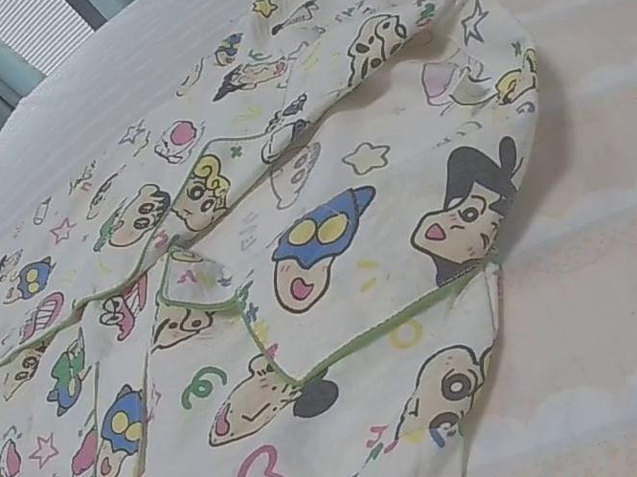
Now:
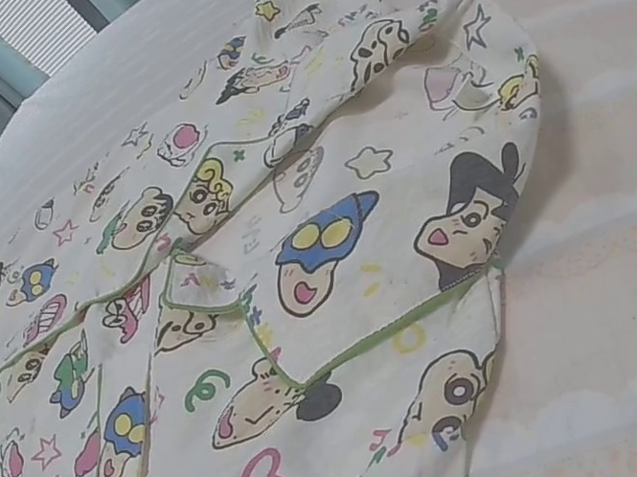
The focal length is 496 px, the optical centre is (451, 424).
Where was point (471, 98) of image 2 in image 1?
[469, 92]
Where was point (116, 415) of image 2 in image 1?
[113, 412]
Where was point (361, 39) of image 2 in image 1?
[358, 35]
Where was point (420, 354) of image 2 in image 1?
[418, 350]
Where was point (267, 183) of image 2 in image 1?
[264, 179]
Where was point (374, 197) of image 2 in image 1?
[370, 193]
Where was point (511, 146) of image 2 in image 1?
[509, 140]
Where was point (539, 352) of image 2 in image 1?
[537, 348]
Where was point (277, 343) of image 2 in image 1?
[273, 339]
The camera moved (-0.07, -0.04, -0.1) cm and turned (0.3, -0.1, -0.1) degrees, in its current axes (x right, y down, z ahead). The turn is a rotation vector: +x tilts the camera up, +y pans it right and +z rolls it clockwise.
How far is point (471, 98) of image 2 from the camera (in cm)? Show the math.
In image 1: (469, 92)
Lens distortion: too large to triangulate
Estimated depth ≈ 20.3 cm
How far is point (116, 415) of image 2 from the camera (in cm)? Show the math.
In image 1: (113, 412)
Lens distortion: too large to triangulate
Estimated depth ≈ 22.9 cm
